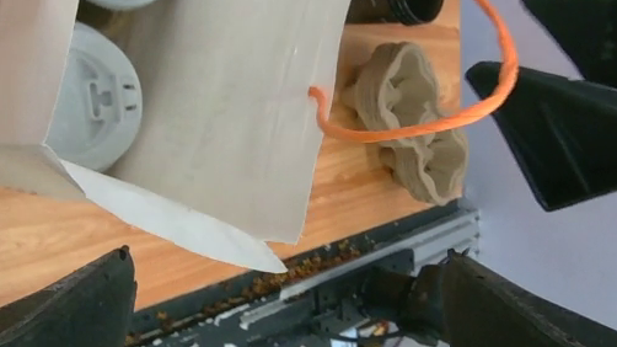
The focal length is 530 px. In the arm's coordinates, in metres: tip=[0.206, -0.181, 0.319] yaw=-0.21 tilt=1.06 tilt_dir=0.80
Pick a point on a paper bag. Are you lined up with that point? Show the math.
Paper bag: at (230, 46)
Going straight down, the gripper lands at: (184, 239)
Offset right in the image ≈ 0.074 m
Offset up in the image ≈ 0.089 m
Image right, in the arm's axes = (cos(yaw), sin(yaw)) = (cos(-0.21), sin(-0.21)) = (0.978, -0.208)
Image up, in the arm's axes = (-sin(yaw), cos(yaw)) = (0.208, 0.978)
Move = offset right · image right + offset up · image up = 0.074 · (0.978, -0.208) + 0.089 · (0.208, 0.978) = (0.091, 0.072) m
New position = tip + move = (0.206, -0.181) + (0.091, 0.072) = (0.297, -0.109) m
Distance to move = √(0.091² + 0.072²) = 0.116 m
Lined up (within 0.02 m)? 0.116 ≥ 0.02, so no
